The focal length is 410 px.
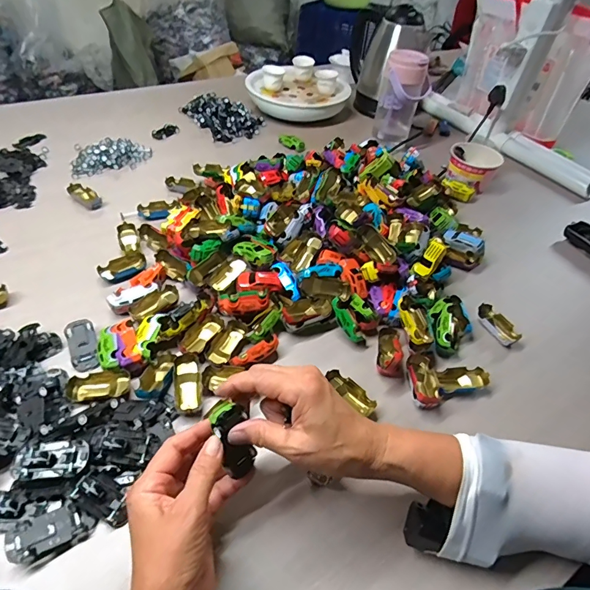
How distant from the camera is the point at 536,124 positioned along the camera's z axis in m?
0.846

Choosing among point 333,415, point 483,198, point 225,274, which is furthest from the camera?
point 483,198

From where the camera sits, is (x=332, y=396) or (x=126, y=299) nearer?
(x=332, y=396)

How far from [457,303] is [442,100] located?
668mm

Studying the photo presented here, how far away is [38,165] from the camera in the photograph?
74.4 centimetres

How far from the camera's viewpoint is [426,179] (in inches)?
28.63

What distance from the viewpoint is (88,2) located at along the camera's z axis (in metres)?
1.961

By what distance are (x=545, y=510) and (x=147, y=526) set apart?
1.007 ft

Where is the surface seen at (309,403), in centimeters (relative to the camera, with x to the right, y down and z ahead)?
(1.1, 8.3, 31.3)

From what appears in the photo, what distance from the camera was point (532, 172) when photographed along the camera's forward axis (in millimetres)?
821

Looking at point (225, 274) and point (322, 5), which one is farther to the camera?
point (322, 5)

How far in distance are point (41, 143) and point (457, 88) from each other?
0.974 meters

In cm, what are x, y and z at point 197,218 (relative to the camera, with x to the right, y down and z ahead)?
(-15.0, -11.7, 62.4)

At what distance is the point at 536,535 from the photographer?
332 millimetres

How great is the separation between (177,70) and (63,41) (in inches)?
23.94

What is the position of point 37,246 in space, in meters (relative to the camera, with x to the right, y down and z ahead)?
(-0.383, -0.071, 0.607)

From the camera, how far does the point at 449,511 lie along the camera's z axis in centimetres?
33.7

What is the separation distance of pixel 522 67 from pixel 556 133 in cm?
16.2

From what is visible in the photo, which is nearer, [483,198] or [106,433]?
[106,433]

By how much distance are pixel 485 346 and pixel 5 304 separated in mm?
617

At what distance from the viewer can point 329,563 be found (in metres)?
0.361

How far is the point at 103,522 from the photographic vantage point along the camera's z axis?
0.361 meters

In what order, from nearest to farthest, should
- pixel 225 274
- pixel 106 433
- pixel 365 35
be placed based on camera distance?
pixel 106 433, pixel 225 274, pixel 365 35
